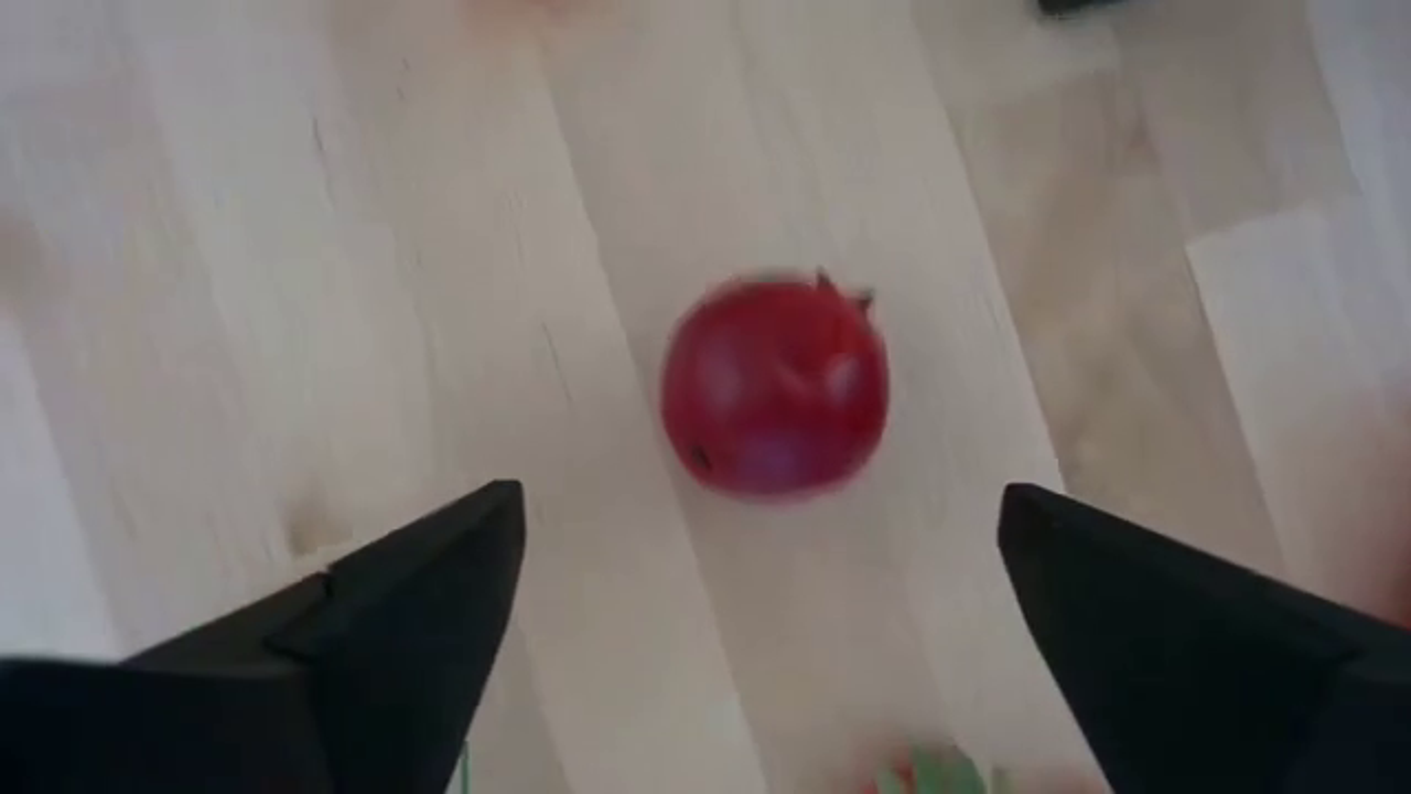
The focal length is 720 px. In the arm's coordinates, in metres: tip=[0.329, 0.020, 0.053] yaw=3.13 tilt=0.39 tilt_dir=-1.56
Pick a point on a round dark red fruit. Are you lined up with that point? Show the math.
Round dark red fruit: pixel (777, 384)
Going straight down, the gripper lands at: (756, 493)
Error right in the picture: about 0.003 m
Error up in the picture: about 0.021 m
Picture right, in the arm's axes = (cos(yaw), sin(yaw)) = (cos(3.13), sin(3.13)) = (-1.000, 0.012)
Picture up, in the arm's axes = (-sin(yaw), cos(yaw)) = (-0.012, -1.000)
Move = error right * picture right + error up * picture up = 0.003 * (-1.000, 0.012) + 0.021 * (-0.012, -1.000) = (-0.003, -0.021) m
New position = tip + move = (0.329, 0.020) + (-0.003, -0.021) = (0.326, -0.001) m
Length of the move = sqrt((-0.003)^2 + (-0.021)^2) = 0.021 m
Lined up (within 0.02 m)? 0.021 >= 0.02, so no
